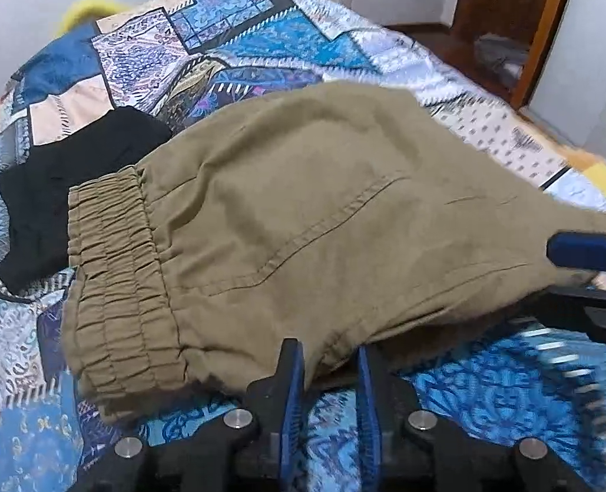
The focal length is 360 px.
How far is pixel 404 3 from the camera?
177.9 centimetres

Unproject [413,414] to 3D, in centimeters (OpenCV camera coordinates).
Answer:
(2.5, 3.9, 7.4)

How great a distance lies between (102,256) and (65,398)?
132 millimetres

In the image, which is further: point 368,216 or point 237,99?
point 237,99

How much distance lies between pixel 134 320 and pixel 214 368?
4.1 centimetres

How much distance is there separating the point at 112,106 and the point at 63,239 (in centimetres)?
30.8

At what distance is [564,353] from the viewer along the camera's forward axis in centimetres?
13.0

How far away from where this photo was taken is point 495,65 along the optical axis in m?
1.505

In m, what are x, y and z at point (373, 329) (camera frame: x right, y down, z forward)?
(0.023, 0.027, 0.114)

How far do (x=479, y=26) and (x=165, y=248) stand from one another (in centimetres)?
240.7

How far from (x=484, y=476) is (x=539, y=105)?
160.6 centimetres

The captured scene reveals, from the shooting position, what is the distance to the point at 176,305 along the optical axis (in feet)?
0.468

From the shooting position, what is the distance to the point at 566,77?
1005mm

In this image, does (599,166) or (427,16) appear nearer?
(599,166)

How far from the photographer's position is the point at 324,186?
170 mm

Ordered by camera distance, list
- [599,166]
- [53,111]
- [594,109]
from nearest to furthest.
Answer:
[599,166]
[53,111]
[594,109]

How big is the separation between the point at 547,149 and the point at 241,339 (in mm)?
444

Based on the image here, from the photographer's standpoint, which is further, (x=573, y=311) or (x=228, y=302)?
(x=228, y=302)

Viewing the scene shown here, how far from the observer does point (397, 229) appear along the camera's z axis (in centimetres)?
14.3

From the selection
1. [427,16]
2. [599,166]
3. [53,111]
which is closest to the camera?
[599,166]

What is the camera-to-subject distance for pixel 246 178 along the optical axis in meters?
0.187

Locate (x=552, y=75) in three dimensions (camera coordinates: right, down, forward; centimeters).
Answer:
(96.4, -69.2, 105.9)

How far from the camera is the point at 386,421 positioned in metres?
0.076
